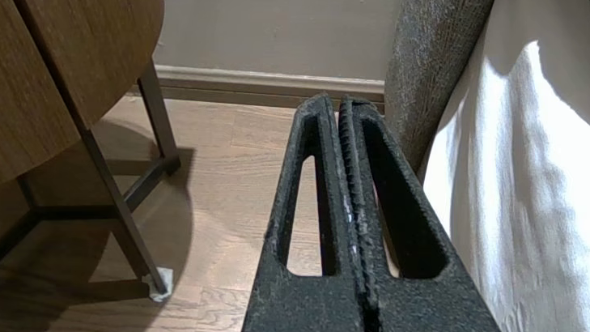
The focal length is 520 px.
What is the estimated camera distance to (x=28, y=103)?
379 mm

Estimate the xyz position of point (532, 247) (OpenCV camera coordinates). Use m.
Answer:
(0.157, 0.053, 0.354)

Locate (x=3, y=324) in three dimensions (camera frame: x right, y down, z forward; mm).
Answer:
(-593, 320, 1065)

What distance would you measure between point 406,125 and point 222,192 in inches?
27.75

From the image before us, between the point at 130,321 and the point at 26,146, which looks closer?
the point at 26,146

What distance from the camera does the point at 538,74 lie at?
35.7 centimetres

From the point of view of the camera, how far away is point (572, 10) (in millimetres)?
341

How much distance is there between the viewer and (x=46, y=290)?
1103mm

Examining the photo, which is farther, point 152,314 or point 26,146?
point 152,314

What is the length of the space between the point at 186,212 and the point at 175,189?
7.0 cm

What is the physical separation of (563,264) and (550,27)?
15.8cm

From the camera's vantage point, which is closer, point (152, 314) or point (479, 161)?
point (479, 161)

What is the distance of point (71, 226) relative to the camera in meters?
1.175

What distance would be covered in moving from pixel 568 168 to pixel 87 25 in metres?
0.350

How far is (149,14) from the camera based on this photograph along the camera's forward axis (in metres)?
0.469

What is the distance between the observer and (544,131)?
0.348m

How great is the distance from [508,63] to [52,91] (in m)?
0.347

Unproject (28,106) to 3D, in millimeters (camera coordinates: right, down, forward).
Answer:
(-199, -44, 381)

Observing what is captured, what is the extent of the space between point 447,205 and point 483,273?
0.125 metres

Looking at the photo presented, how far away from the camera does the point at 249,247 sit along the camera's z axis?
1165mm

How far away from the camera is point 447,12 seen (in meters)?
0.439
